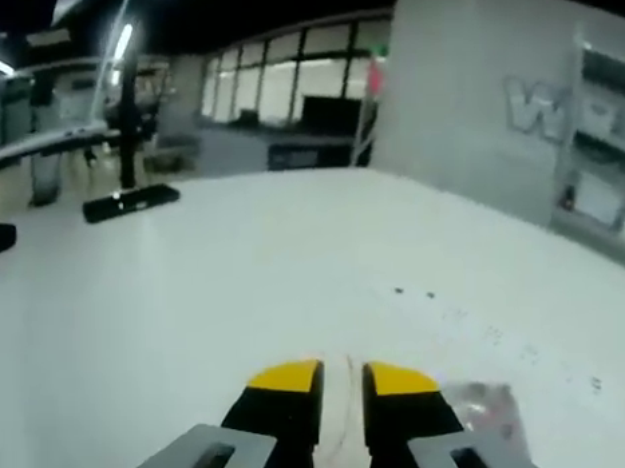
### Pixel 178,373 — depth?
15.1 cm or so.

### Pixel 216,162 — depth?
236.0 cm or so.

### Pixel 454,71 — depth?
190.8 cm or so.

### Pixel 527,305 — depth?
25.5 cm or so.

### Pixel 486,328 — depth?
22.1 cm or so.

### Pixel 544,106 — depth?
150.3 cm or so.

